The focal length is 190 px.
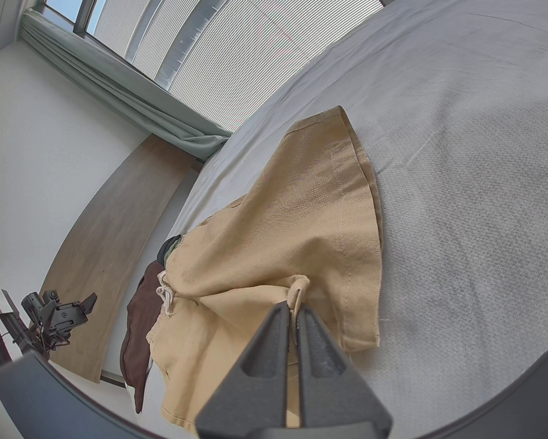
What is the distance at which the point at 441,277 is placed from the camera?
2.86 inches

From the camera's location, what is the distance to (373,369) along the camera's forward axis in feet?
0.26

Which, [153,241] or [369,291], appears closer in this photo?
[369,291]

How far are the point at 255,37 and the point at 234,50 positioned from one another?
0.14 metres

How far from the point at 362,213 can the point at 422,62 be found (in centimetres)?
23.0

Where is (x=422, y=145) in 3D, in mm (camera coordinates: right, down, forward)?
(111, -54, 109)

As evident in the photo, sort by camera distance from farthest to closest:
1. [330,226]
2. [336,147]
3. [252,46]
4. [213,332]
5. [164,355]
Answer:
1. [252,46]
2. [164,355]
3. [213,332]
4. [336,147]
5. [330,226]

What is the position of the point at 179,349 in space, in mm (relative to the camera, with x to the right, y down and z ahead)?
(-140, 190, 233)

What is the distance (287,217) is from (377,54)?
1.194 feet

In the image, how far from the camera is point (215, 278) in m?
0.18

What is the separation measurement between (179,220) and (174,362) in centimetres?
77.2

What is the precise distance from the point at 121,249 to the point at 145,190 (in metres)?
0.38

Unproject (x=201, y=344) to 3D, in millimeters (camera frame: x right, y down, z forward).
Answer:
(-93, 157, 207)

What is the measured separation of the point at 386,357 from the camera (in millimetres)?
76

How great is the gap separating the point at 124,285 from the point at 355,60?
1224mm

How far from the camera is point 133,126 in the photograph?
3.608 ft

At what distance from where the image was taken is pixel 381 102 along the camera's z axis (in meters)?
0.17

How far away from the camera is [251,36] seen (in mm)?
778

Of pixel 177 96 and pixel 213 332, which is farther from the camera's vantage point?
pixel 177 96

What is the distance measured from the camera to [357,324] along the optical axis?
0.08 metres

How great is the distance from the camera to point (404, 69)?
0.544ft

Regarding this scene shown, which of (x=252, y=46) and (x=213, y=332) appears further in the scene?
(x=252, y=46)

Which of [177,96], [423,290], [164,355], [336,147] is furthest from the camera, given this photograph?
[177,96]
